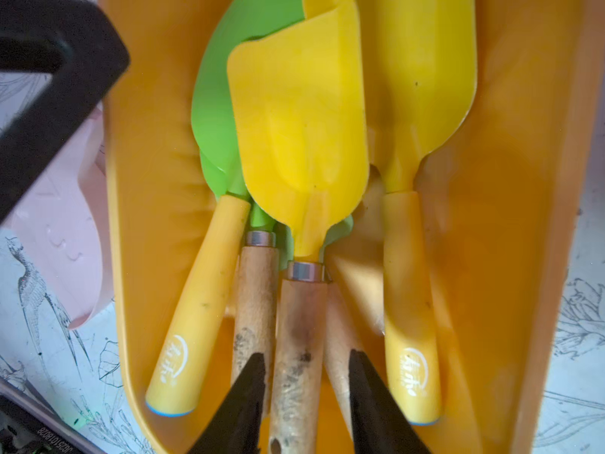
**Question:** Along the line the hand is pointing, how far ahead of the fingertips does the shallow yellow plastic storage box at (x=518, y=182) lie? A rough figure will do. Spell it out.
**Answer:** Two centimetres

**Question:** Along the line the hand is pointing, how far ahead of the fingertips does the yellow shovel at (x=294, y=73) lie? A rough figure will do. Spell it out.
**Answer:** Five centimetres

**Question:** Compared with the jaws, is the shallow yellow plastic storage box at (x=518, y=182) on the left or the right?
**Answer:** Right

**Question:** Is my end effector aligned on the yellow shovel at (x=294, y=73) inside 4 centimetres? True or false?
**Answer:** False

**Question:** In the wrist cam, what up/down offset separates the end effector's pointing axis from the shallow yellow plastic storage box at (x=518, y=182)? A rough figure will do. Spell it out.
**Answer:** Up six centimetres

